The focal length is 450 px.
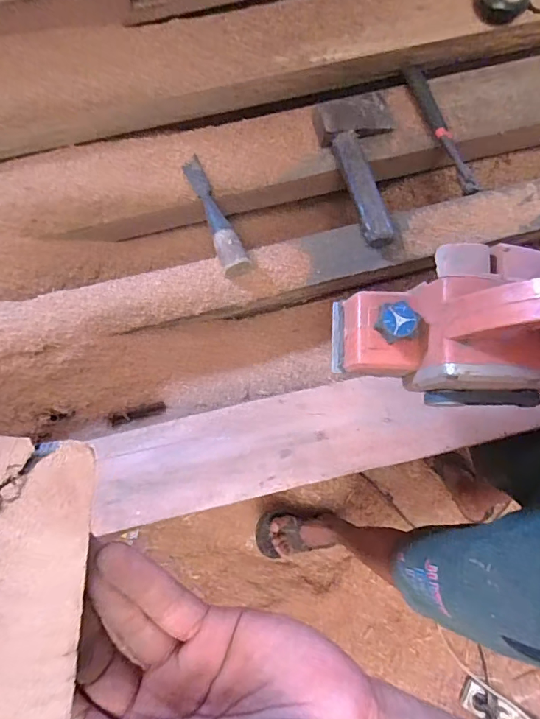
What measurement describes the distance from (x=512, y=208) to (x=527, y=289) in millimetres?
386

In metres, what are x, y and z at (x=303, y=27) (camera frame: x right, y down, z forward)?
(0.048, -0.470, 0.606)

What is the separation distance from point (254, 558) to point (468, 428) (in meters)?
0.863

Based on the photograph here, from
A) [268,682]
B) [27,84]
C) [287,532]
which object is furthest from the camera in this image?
[287,532]

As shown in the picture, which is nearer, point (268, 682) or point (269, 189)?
point (268, 682)

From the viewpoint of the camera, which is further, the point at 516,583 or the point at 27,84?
the point at 27,84

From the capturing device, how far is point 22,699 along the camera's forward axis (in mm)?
146

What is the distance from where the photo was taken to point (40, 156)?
0.664m

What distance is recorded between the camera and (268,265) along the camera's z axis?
0.617m

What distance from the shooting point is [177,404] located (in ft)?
2.288

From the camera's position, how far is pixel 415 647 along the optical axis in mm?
1191

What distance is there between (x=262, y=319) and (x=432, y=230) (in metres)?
0.294

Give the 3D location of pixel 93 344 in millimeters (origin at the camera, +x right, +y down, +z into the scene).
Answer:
(-246, -22, 634)

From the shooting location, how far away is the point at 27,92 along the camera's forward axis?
597mm

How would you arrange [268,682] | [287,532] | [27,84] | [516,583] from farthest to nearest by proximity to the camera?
[287,532] → [27,84] → [516,583] → [268,682]

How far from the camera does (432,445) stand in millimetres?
601

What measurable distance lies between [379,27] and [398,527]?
1.155 meters

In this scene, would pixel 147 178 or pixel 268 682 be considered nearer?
pixel 268 682

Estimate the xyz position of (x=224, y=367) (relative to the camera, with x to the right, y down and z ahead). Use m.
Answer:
(-0.071, 0.013, 0.709)

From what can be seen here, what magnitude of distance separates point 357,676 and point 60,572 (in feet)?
0.418

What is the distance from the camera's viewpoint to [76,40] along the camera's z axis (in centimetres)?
58.6

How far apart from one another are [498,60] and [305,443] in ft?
2.228

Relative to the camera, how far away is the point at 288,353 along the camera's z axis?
2.305 ft
